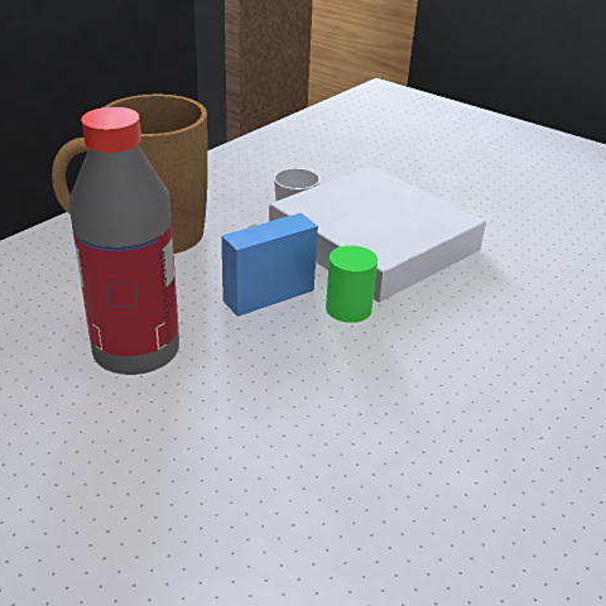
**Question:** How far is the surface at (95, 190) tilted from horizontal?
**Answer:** 64°

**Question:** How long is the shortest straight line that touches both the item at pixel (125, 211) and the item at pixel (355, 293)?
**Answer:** 104 millimeters

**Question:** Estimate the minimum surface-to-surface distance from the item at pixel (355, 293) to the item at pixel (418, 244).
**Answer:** 5 millimeters

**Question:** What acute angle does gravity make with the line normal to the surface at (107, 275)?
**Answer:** 90°

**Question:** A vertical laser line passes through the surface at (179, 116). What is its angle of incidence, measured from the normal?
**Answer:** 90°

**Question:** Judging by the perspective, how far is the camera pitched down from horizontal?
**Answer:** 36°

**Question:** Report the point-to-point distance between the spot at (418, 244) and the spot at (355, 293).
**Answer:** 78 millimeters

